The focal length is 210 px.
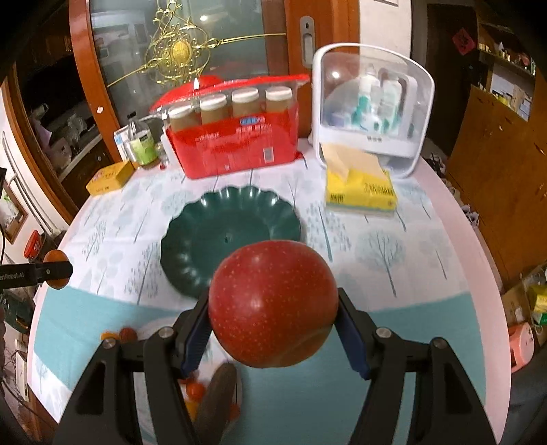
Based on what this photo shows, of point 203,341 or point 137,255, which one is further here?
point 137,255

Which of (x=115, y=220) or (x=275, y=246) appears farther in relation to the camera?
(x=115, y=220)

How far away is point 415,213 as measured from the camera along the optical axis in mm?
366

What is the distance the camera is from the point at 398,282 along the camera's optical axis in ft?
0.926

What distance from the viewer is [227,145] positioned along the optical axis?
0.416m

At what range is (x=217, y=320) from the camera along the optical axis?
84mm

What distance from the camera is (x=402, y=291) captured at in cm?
27.3

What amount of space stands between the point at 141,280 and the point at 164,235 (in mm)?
96

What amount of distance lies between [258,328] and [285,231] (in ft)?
0.898

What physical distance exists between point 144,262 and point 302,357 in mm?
368

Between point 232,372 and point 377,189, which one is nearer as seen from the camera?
point 232,372

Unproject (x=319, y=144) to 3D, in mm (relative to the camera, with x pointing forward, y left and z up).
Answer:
(420, -100, 200)

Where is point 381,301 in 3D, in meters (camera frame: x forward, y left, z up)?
(0.269, -0.159, -0.097)

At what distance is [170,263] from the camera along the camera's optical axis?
0.316 m

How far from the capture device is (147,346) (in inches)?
2.44

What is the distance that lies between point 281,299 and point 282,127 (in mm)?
413

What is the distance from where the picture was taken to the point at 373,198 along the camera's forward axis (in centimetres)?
33.9

